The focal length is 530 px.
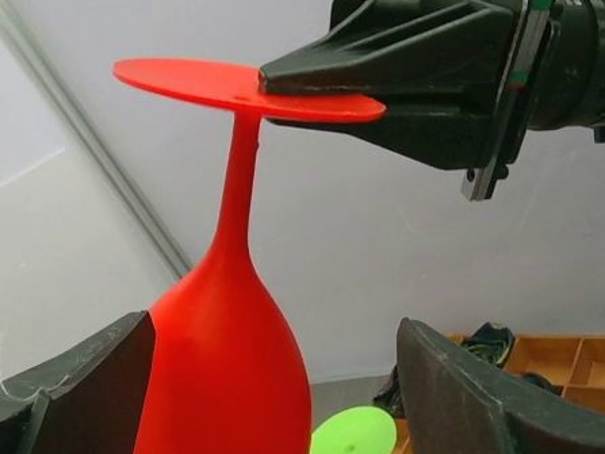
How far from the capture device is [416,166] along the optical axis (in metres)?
0.748

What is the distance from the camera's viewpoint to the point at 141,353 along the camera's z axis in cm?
13.4

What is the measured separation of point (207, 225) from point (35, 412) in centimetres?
86.6

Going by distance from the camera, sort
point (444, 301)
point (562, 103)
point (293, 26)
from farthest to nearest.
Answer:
point (444, 301) → point (293, 26) → point (562, 103)

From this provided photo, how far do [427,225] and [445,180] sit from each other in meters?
0.076

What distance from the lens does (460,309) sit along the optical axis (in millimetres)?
838

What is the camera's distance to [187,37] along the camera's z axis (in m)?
0.770

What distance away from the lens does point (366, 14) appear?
20.7 centimetres

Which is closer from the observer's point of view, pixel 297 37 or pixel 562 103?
pixel 562 103

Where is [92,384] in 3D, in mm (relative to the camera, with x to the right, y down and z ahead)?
(-40, 30, 98)

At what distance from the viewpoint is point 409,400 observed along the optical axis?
0.437 ft

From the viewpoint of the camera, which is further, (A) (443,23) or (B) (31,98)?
(B) (31,98)

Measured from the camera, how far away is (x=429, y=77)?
0.567ft

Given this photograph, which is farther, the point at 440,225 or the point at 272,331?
the point at 440,225

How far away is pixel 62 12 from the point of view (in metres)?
0.817

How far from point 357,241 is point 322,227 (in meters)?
0.060

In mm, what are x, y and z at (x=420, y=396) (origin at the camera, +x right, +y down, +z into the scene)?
(28, 40, 123)

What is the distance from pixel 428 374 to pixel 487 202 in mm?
664

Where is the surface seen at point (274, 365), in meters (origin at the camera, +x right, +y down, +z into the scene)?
(-0.009, 0.044, 0.167)

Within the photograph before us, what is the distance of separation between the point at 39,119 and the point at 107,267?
259mm

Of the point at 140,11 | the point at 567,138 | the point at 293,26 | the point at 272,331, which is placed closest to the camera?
the point at 272,331

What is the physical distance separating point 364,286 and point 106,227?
17.67 inches

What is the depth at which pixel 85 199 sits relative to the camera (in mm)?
875
